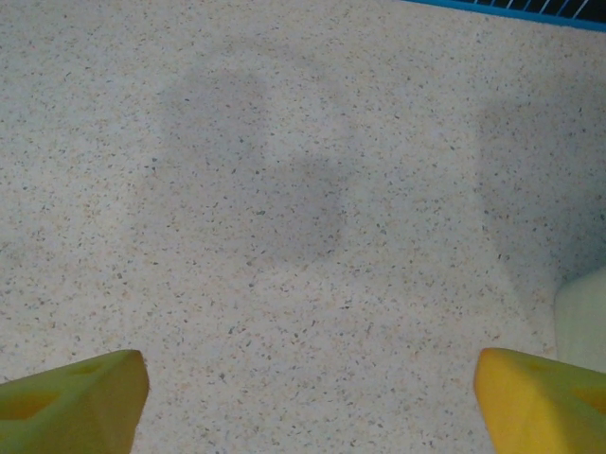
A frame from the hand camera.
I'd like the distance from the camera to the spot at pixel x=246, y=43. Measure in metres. 0.377 metres
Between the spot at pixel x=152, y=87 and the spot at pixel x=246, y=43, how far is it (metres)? 0.105 metres
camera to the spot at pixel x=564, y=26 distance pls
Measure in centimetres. 39.3 centimetres
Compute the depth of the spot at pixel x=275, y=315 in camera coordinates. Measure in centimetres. 27.5 centimetres
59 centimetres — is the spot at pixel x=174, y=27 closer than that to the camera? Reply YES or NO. YES
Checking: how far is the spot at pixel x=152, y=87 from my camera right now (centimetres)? 35.4 centimetres
